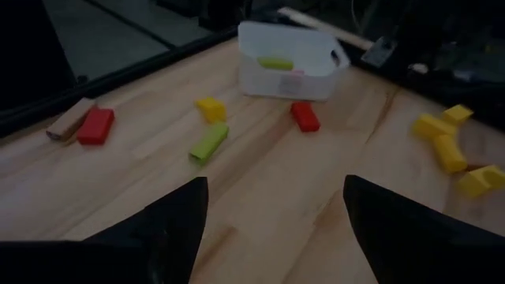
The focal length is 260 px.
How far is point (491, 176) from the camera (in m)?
0.38
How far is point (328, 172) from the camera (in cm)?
37.5
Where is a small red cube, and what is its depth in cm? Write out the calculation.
Position in the image: (93, 130)
Opposite edges: (84, 121), (108, 132)
Span in the image = sqrt((108 - 84)**2 + (132 - 121)**2) = 26 px
Real span ~ 3.7 cm
Distance = focal length * real span / span in the image = 260 * 3.7 / 26 = 37.0 cm
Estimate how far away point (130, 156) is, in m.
0.34
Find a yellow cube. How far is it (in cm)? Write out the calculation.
Position in the image: (213, 109)
Opposite edges: (201, 111), (225, 108)
Span in the image = sqrt((225 - 201)**2 + (111 - 108)**2) = 24 px
Real span ~ 3.8 cm
Distance = focal length * real span / span in the image = 260 * 3.8 / 24 = 41.2 cm
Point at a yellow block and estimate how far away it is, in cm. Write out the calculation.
Position in the image: (453, 161)
Opposite edges: (439, 135), (458, 170)
Span in the image = sqrt((458 - 439)**2 + (170 - 135)**2) = 40 px
Real span ~ 6.5 cm
Distance = focal length * real span / span in the image = 260 * 6.5 / 40 = 42.2 cm
